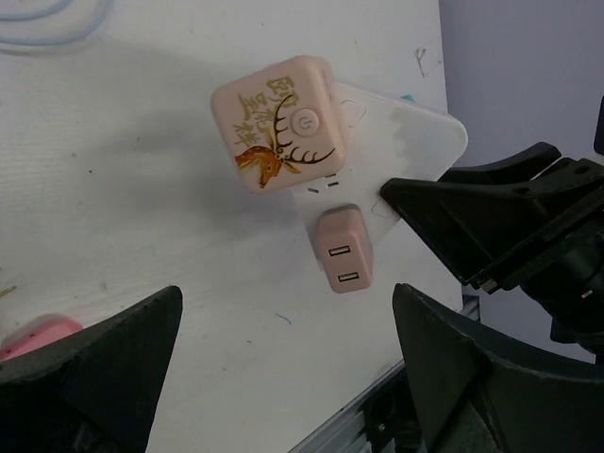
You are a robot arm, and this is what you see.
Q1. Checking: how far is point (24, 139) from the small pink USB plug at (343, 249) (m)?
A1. 0.199 m

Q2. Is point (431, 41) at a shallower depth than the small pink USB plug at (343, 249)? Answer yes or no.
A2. no

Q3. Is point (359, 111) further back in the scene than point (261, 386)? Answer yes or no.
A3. no

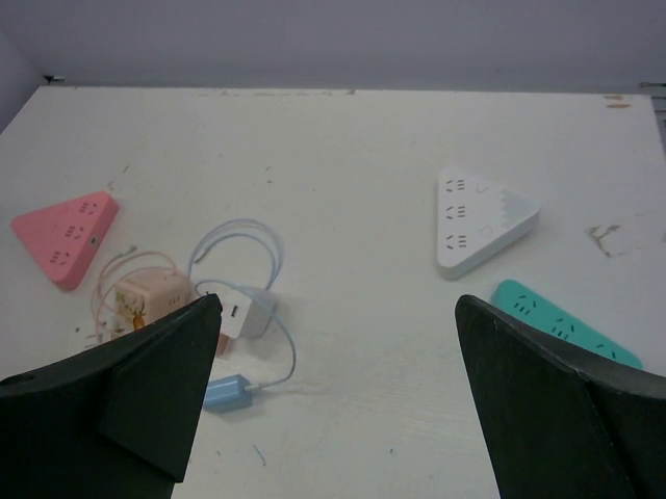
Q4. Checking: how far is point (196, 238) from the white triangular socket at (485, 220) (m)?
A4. 0.382 m

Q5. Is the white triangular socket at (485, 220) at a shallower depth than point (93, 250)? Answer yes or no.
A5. yes

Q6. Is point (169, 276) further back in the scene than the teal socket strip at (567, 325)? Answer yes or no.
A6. yes

